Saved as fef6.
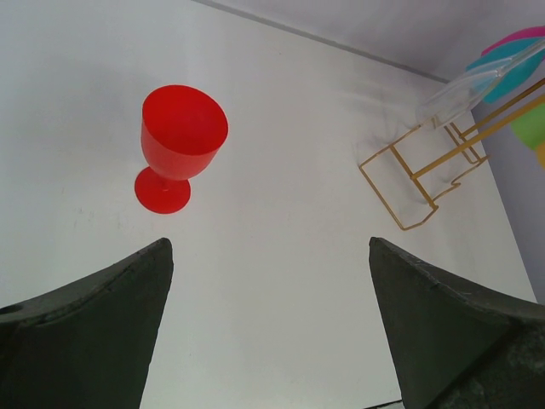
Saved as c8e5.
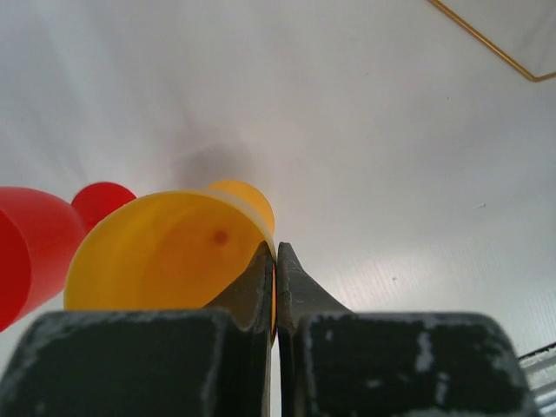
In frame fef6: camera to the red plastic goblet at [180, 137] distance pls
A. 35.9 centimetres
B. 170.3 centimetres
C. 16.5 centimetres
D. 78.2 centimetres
A

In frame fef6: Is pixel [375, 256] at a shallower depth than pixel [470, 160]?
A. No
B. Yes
B

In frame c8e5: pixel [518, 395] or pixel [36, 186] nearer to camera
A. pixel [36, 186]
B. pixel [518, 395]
B

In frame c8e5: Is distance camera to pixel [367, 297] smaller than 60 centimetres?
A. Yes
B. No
A

